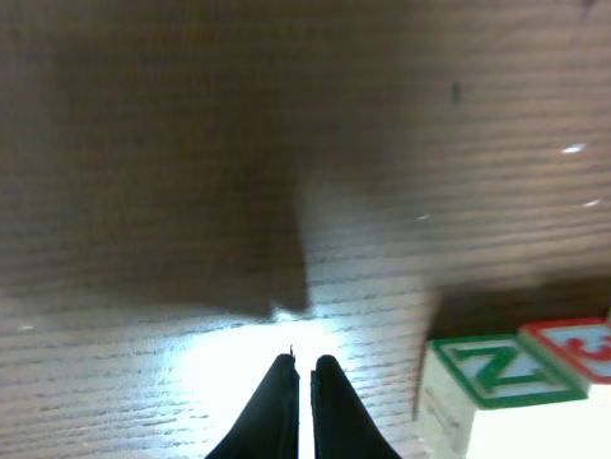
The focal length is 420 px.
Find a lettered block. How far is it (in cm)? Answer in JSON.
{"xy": [495, 413], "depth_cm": 9.1}
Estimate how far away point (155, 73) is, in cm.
8.7
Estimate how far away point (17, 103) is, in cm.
8.4
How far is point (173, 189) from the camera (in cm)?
9.5
